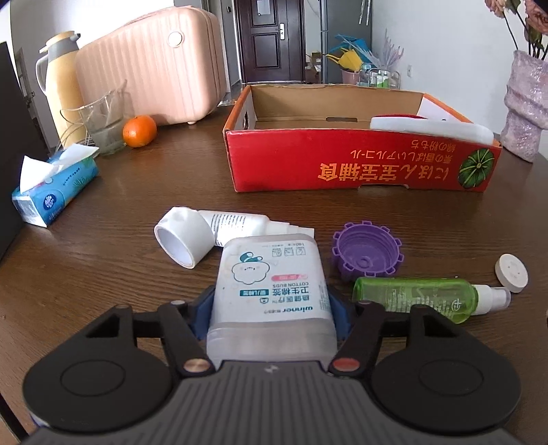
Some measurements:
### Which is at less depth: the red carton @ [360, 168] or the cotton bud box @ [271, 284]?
cotton bud box

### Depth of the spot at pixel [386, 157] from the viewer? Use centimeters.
23.1

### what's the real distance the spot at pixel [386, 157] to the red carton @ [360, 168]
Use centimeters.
3.0

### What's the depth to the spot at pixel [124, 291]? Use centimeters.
18.2

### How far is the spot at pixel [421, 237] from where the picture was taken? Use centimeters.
20.7

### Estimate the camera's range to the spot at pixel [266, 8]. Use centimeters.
314.5

